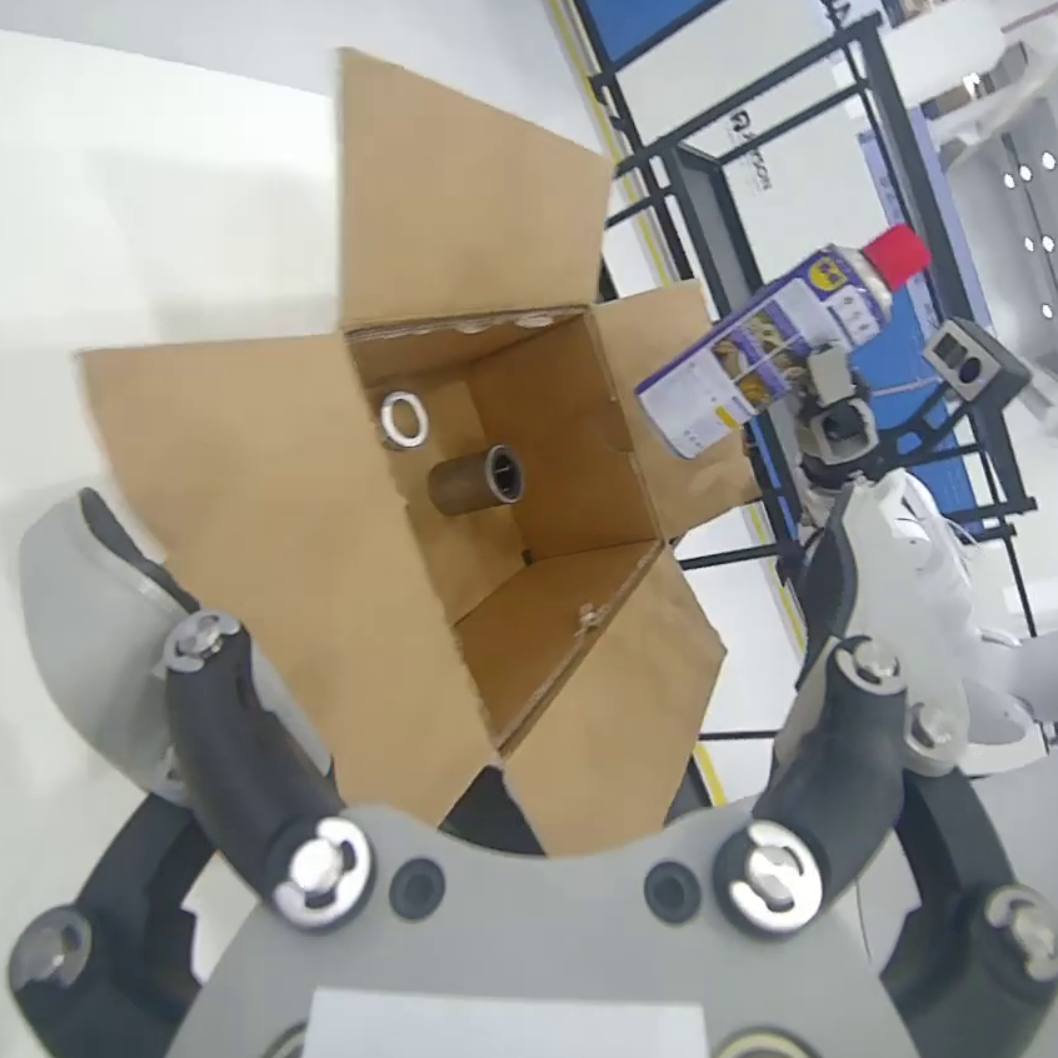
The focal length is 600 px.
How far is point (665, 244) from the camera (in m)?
3.193
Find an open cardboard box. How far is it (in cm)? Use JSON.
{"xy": [283, 499], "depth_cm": 23.2}
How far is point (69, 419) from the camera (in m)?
0.313
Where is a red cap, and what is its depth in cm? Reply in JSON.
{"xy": [897, 255], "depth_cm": 34.9}
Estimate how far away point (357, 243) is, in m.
0.272
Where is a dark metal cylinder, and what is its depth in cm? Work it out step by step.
Pixel: (482, 479)
Opposite edges: (428, 491), (523, 471)
Size in pixels = sqrt((523 - 428)^2 + (491 - 471)^2) = 97 px
True size: about 8.6 cm
Distance from the camera = focal length * true size / size in pixels = 600 * 8.6 / 97 = 53.2 cm
